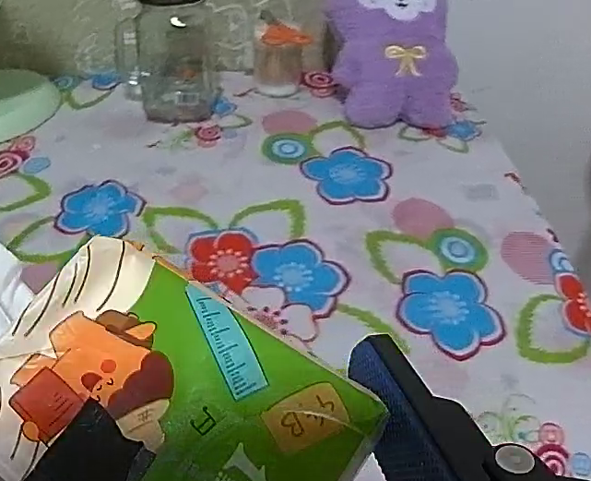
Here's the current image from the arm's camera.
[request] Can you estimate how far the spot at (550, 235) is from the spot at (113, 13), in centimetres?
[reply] Best guess: 54cm.
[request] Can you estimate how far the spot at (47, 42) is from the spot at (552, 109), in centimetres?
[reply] Best guess: 71cm.
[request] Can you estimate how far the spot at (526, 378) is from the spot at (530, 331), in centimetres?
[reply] Best guess: 4cm.
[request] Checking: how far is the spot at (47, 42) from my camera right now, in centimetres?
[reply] Around 63cm.
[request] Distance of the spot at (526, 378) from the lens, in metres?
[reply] It's 0.34m away.
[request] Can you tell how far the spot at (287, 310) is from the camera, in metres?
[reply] I'd estimate 0.38m.
